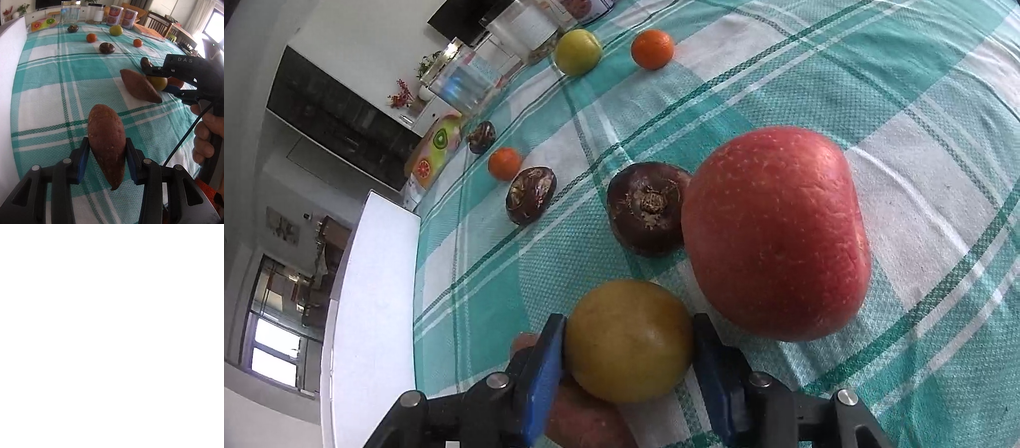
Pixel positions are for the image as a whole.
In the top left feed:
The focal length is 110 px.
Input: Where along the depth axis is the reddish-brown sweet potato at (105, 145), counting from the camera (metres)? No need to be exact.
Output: 0.10 m.
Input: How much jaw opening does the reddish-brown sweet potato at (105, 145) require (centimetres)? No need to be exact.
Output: 4 cm.
